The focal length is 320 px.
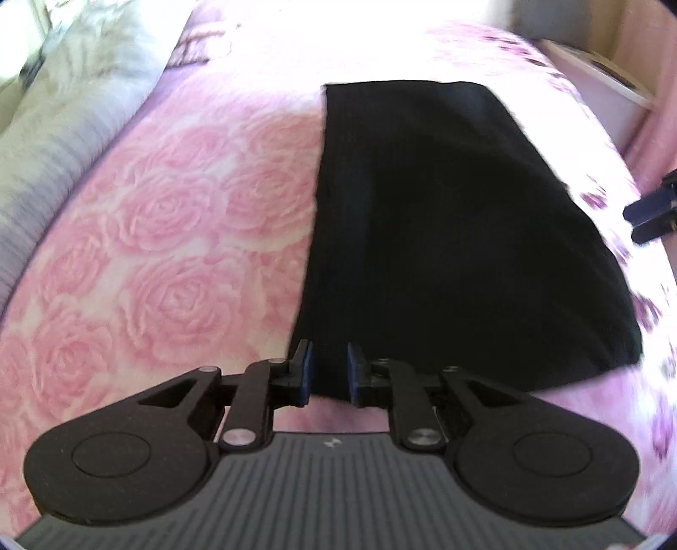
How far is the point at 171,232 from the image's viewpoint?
0.29 metres

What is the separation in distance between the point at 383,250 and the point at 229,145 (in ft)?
0.83

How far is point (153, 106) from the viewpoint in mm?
446

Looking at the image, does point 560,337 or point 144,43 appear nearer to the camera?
point 560,337

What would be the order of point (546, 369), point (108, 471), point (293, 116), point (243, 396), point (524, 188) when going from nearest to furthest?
point (108, 471), point (243, 396), point (546, 369), point (524, 188), point (293, 116)

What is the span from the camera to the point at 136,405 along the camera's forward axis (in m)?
0.07

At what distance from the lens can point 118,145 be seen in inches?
14.99

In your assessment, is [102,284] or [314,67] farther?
[314,67]

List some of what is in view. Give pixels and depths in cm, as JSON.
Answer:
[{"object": "bed", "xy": [169, 220], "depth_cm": 29.7}]

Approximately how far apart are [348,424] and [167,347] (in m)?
0.16

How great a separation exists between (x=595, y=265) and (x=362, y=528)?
0.964ft

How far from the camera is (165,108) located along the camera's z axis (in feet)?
1.45

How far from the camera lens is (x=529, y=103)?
37.1 centimetres

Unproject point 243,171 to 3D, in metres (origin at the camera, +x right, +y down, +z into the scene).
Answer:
(-0.106, -0.121, 0.322)

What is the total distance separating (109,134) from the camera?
355mm

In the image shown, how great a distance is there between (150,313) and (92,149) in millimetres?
312

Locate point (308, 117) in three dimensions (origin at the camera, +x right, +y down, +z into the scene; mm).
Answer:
(-39, -209, 364)

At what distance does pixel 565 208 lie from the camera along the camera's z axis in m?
0.24
